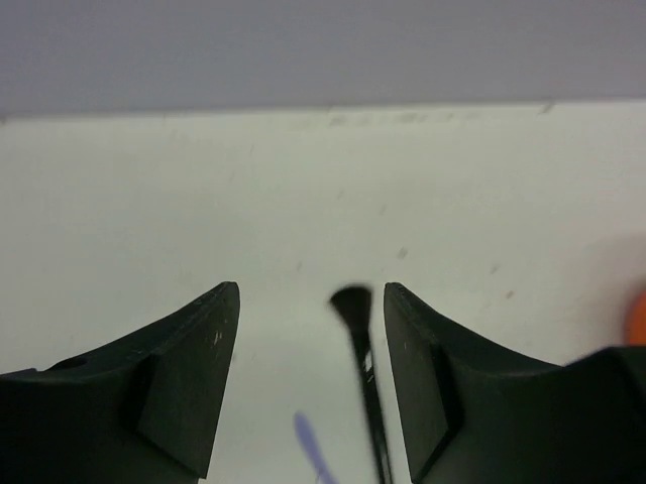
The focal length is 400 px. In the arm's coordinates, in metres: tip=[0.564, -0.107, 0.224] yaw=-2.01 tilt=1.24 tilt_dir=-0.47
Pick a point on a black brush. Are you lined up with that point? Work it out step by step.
Black brush: pixel (350, 301)
Going straight down, the gripper lands at: (301, 348)
Error right in the picture ≈ 0.043 m
Error up in the picture ≈ 0.040 m
Picture right, in the arm's axes = (cos(yaw), sin(yaw)) = (cos(-2.01), sin(-2.01)) = (-0.425, -0.905)
Picture up, in the arm's axes = (-sin(yaw), cos(yaw)) = (0.905, -0.425)
Move = error right * picture right + error up * picture up = 0.043 * (-0.425, -0.905) + 0.040 * (0.905, -0.425) = (0.018, -0.056) m
Target = tip + move = (0.564, -0.107) + (0.018, -0.056) = (0.582, -0.163) m
Distance to move = sqrt(0.018^2 + (-0.056)^2) = 0.059 m
Lined up (within 0.02 m)? 0.059 >= 0.02, so no
